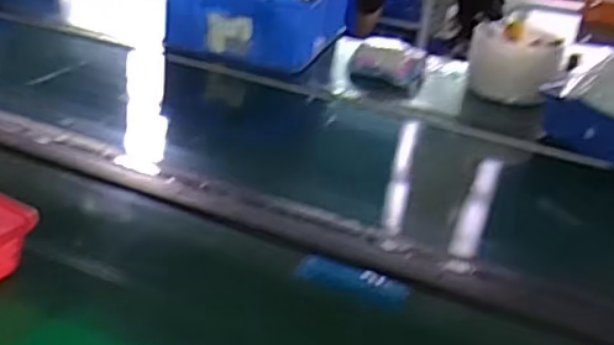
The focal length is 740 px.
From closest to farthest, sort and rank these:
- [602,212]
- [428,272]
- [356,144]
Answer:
[428,272], [602,212], [356,144]

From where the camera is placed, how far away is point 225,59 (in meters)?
1.476

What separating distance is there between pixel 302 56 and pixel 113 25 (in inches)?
28.27

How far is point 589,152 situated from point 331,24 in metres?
0.648

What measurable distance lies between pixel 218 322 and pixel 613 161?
0.796 meters

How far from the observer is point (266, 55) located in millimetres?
1447

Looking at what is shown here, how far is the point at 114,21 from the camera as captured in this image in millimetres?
1958

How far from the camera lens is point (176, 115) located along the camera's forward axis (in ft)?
5.102

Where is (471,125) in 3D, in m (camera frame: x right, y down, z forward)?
(0.332, -0.096, 1.554)

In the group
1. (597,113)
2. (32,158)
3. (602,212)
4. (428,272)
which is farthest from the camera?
(602,212)

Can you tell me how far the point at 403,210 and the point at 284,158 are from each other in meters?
0.267

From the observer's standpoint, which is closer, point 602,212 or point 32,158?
point 32,158

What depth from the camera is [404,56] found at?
4.808 feet

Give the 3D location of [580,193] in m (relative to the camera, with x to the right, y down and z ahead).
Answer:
(0.495, 0.038, 1.410)

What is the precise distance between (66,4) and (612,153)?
1.357 m

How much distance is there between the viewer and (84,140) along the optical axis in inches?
41.17

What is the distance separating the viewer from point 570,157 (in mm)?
1292

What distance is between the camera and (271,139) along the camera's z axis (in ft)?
5.043

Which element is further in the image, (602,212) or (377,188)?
(377,188)

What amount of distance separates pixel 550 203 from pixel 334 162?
0.422 m

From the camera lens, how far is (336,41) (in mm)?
1736

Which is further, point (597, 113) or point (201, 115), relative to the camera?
point (201, 115)

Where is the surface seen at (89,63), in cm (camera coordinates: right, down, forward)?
(-41.6, -20.8, 138.3)
